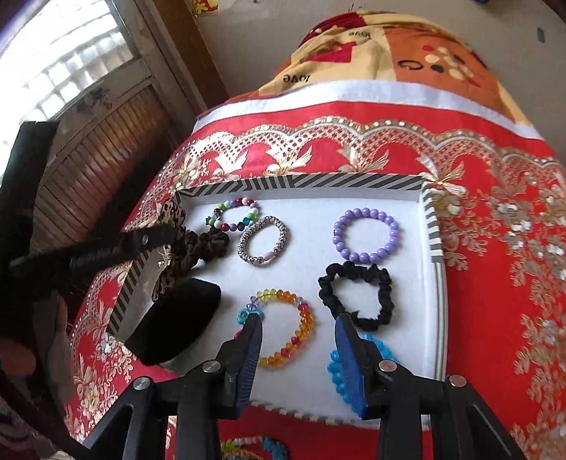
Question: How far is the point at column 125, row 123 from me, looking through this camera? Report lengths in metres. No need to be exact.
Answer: Approximately 0.48 m.

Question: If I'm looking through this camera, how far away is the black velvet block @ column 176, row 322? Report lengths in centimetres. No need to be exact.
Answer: Approximately 19 cm.

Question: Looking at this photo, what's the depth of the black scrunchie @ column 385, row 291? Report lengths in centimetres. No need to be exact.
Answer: Approximately 18 cm.

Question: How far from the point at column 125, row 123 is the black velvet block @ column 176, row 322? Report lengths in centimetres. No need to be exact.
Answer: Approximately 57 cm.

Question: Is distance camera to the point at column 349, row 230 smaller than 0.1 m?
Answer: No.

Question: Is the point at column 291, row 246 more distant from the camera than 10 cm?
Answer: Yes.

